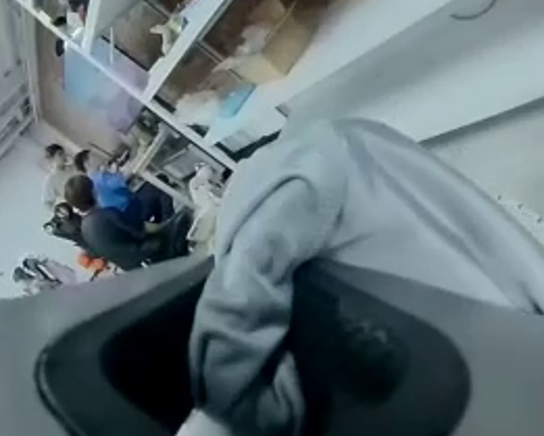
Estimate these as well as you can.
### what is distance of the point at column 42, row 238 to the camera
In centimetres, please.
452.8 cm.

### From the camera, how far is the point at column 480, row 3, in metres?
0.979 m.

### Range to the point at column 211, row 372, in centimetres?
10.1 cm.

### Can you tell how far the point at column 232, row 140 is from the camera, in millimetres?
2804 mm.

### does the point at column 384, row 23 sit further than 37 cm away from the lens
Yes.

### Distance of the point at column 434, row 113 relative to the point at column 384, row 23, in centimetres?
44.1 cm.

